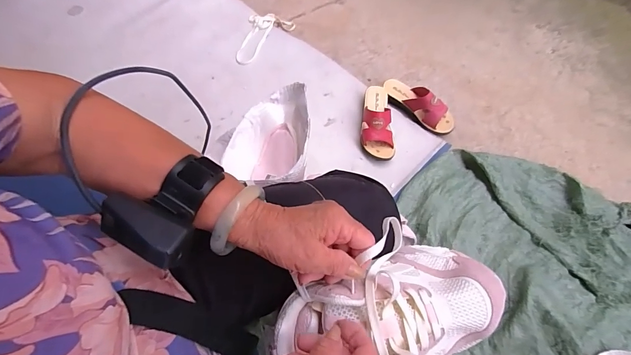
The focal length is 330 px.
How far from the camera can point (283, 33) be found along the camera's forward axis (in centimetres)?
110.6

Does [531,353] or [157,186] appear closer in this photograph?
[157,186]

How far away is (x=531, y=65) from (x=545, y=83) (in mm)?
73

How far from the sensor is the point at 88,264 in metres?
0.217

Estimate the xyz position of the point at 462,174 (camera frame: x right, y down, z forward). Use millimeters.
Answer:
(385, -7, 867)

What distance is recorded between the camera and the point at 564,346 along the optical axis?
680 mm

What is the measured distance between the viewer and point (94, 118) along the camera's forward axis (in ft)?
0.862

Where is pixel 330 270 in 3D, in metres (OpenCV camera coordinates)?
(0.013, 0.078, 0.277)

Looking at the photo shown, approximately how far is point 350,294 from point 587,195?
2.648ft

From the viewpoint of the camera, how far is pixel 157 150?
27.4 centimetres

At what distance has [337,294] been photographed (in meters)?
0.297

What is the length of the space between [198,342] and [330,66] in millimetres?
883

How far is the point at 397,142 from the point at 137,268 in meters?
0.750

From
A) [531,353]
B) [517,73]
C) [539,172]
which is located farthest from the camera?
[517,73]

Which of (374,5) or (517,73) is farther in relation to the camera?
(374,5)

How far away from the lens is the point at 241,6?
1145 millimetres

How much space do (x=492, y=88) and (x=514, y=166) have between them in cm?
28.0

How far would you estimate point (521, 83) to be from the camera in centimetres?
101.0

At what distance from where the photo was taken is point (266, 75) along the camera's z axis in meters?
1.005

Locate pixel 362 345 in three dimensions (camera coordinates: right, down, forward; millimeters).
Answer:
(36, 130, 255)

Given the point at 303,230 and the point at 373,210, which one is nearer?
the point at 303,230

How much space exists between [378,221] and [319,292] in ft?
0.349

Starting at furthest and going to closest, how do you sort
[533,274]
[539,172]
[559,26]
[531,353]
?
[559,26]
[539,172]
[533,274]
[531,353]
